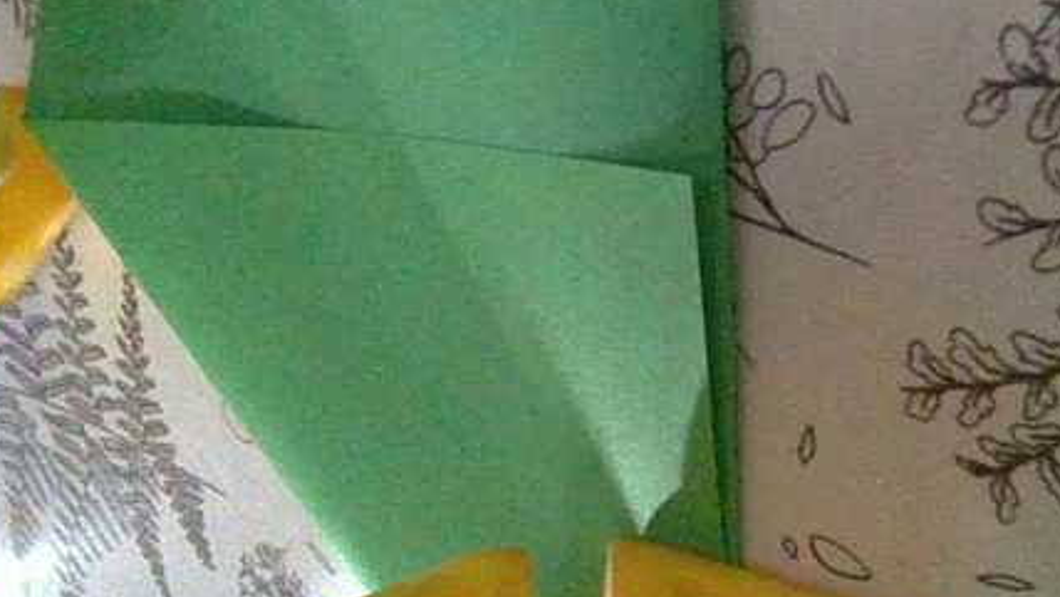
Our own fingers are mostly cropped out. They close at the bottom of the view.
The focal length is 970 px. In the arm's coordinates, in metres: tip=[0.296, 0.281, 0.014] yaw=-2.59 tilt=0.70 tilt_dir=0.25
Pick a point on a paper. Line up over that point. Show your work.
Paper: at (387, 3)
Where the gripper would land: (586, 587)
Offset right in the picture: about -0.020 m
Offset up in the picture: about 0.055 m
Picture right, in the arm's axes = (cos(yaw), sin(yaw)) = (cos(-2.59), sin(-2.59)) = (-0.852, -0.524)
Picture up, in the arm's axes = (-sin(yaw), cos(yaw)) = (0.524, -0.852)
Move = offset right * picture right + offset up * picture up = -0.020 * (-0.852, -0.524) + 0.055 * (0.524, -0.852) = (0.046, -0.036) m
Goal = tip + move = (0.296, 0.281) + (0.046, -0.036) = (0.342, 0.245) m
Length of the move = sqrt(0.046^2 + (-0.036)^2) = 0.058 m
Already lined up (within 0.02 m)? 0.058 >= 0.02, so no
